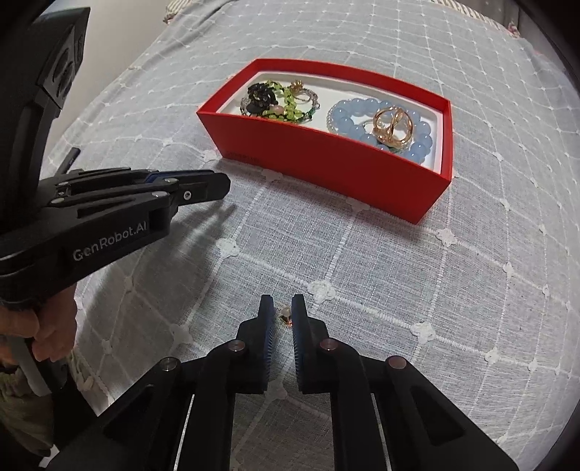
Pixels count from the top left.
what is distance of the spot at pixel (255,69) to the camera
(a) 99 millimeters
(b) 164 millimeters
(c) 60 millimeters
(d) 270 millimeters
b
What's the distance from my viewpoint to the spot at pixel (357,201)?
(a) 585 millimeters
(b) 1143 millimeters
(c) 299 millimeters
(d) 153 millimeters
d
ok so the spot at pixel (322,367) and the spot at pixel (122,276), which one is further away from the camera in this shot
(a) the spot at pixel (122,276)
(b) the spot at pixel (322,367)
a
